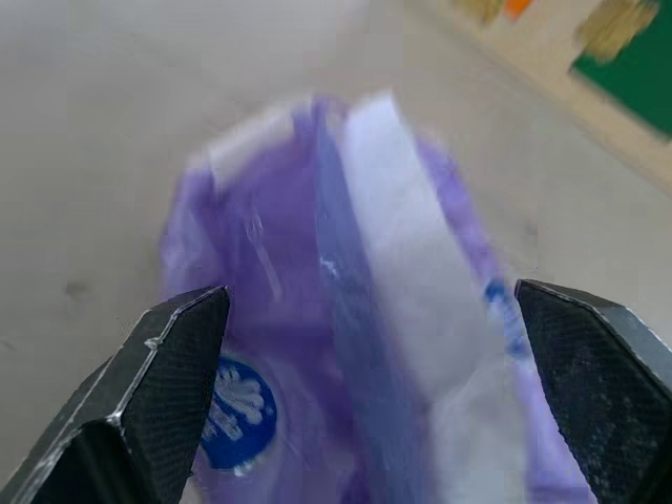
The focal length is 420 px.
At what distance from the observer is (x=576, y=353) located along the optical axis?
0.250ft

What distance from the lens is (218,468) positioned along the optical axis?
94 mm

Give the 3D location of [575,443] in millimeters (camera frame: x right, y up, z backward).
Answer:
(45, -35, -75)

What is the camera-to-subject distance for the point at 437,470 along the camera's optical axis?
9.2 cm

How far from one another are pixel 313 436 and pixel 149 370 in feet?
0.141

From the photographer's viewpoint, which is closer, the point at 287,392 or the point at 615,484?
the point at 615,484

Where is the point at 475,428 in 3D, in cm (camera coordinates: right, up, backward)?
(3.2, -3.9, -9.1)

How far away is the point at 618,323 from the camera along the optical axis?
6.8 cm

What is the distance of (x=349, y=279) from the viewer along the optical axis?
10.4cm

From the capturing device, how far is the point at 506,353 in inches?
3.61

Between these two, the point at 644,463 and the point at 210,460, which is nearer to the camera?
the point at 644,463

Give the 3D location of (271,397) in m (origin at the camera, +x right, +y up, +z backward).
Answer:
(-0.013, -0.031, -0.088)

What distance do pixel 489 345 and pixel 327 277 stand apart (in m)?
0.042

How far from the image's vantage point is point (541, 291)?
0.286ft

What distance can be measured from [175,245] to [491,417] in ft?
0.264

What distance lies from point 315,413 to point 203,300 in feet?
0.115

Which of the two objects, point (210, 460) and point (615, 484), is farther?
point (210, 460)

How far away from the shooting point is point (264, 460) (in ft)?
0.292

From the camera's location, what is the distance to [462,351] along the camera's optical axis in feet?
0.304

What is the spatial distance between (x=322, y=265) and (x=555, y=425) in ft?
0.219
